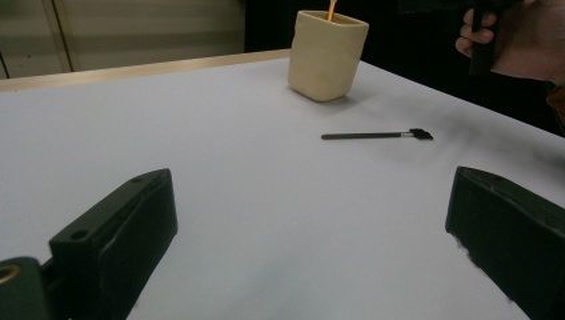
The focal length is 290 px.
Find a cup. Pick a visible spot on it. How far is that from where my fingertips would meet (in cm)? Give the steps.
Where the fingertips would meet: pixel (309, 177), depth ≈ 11.2 cm
Cup: pixel (328, 42), depth ≈ 37.2 cm
Ahead = object depth - fingertip depth = 37.2 - 11.2 = 26.0 cm
Right of the fingertips ≈ 5.0 cm
Down from the fingertips ≈ -15.9 cm
Straight-line distance = √(ahead² + right² + down²) = √(26.0² + 5.0² + (-15.9)²) = 30.9 cm
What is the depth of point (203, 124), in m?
0.326
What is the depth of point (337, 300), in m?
0.180
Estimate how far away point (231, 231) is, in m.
0.211
